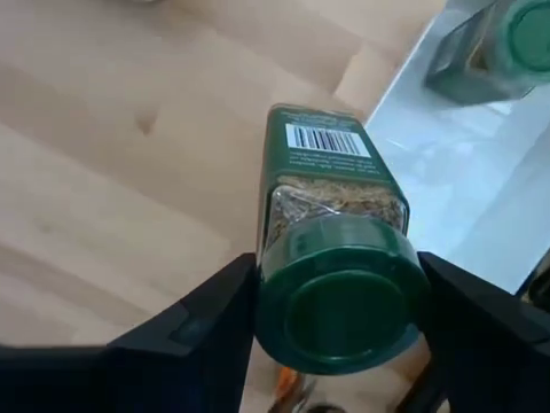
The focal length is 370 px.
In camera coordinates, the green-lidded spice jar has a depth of 4 inches.
